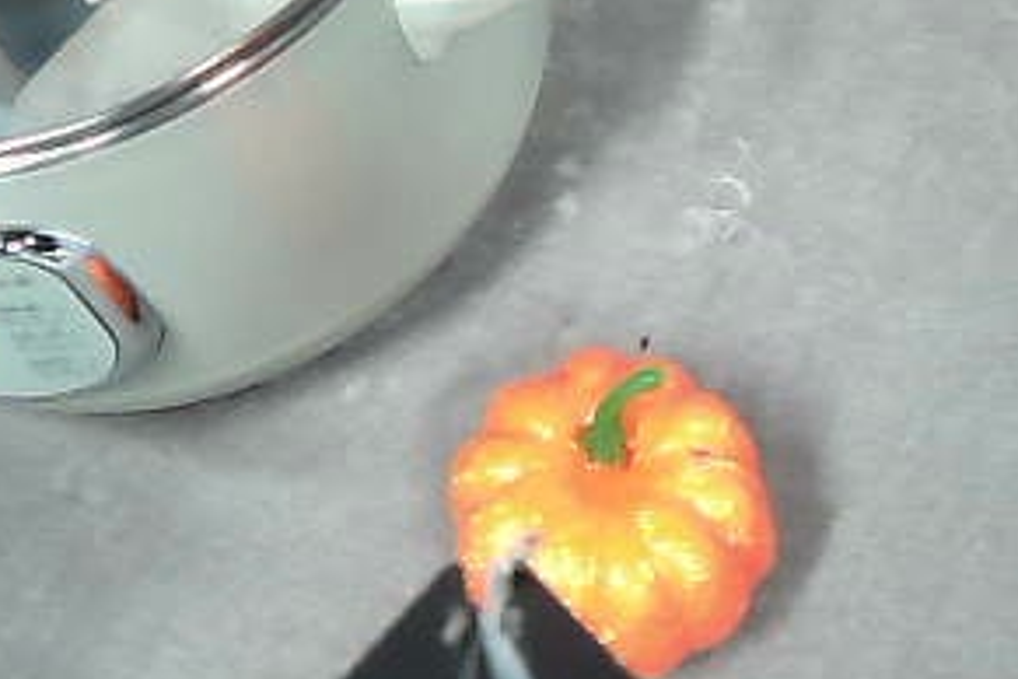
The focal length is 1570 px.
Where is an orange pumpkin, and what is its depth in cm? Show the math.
Location: (610, 477)
Endpoints: (476, 436), (766, 568)
Apparent size = sqrt((766 - 476)**2 + (568 - 436)**2) = 319 px
True size ~ 7.8 cm
Depth = focal length * true size / apparent size = 1570 * 7.8 / 319 = 38.4 cm
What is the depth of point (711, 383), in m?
0.446
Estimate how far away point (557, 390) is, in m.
0.398
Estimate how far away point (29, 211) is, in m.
0.367
